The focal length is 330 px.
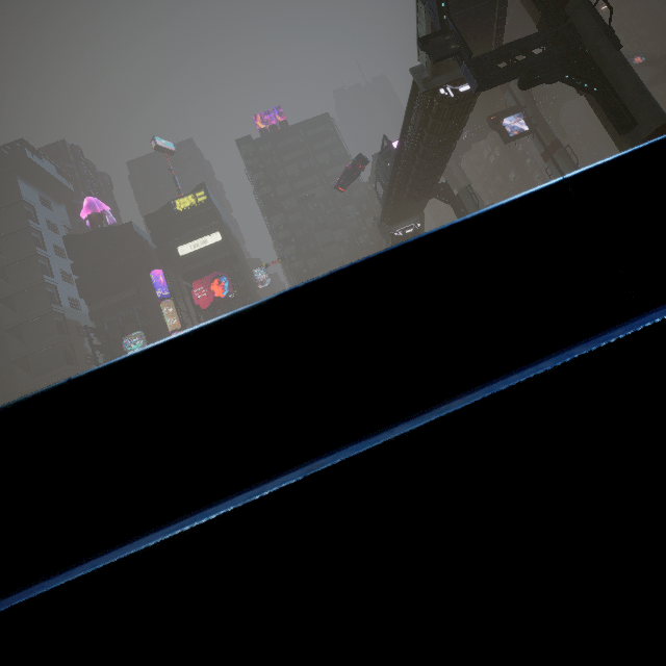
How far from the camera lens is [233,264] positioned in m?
57.5

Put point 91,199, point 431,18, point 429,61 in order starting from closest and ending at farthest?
point 431,18 → point 429,61 → point 91,199

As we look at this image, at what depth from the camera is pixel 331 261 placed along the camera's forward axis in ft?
181

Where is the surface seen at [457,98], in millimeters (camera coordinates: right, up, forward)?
(7971, 15041, 21344)

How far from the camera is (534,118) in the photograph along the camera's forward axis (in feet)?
110

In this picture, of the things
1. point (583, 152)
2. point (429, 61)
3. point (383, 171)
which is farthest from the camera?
point (583, 152)

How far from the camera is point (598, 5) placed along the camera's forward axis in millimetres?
43812

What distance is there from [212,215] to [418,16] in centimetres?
4627

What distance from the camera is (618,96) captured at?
1614cm

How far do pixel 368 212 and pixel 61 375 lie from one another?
6033 centimetres

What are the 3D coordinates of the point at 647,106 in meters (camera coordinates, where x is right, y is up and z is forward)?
(14.55, 10.46, 15.39)

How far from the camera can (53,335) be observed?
59.7 metres

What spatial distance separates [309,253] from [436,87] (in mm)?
37302

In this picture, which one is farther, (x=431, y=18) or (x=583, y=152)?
(x=583, y=152)

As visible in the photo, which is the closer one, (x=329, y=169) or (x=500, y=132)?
(x=500, y=132)

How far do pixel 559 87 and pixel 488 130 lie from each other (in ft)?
34.7

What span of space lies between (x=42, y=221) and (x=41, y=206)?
4.10 meters

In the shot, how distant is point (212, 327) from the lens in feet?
2.42

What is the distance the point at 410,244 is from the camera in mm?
764

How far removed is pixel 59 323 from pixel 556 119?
9106 cm

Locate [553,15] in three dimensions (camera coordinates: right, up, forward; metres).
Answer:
(11.30, 16.32, 17.09)

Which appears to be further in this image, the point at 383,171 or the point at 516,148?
the point at 516,148

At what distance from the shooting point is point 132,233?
58.1 m
